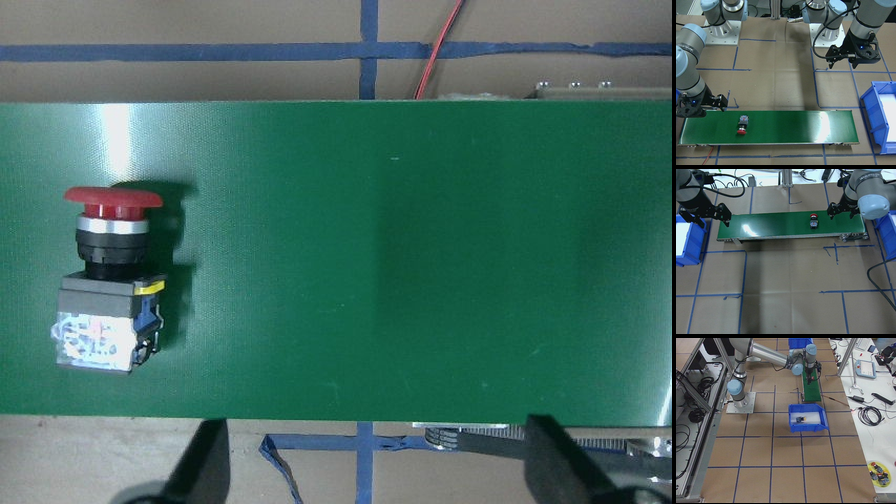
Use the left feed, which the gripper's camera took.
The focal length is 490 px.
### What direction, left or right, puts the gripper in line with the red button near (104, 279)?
Left for the red button near (104, 279).

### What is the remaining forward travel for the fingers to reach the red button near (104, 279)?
The red button near (104, 279): 5.6 cm.

